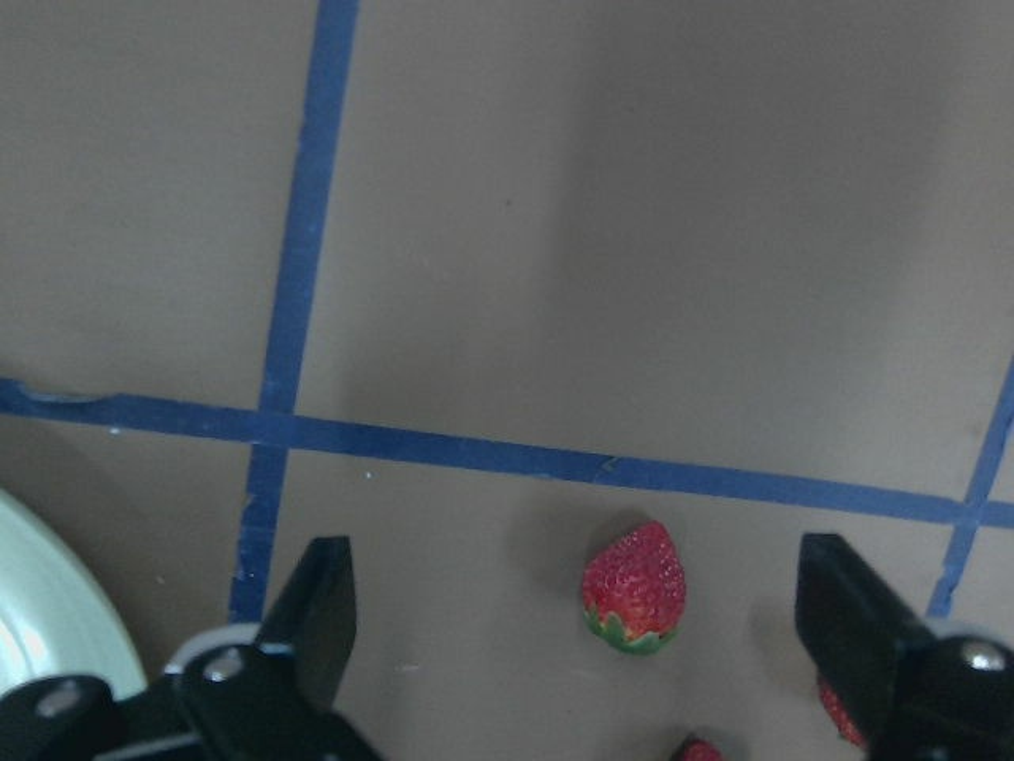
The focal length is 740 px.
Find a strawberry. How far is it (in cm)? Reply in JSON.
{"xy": [631, 587], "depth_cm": 21.4}
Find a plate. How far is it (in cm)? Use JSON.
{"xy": [60, 627], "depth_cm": 19.4}
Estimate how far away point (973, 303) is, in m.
0.244
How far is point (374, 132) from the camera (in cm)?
19.6
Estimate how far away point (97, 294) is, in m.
0.192
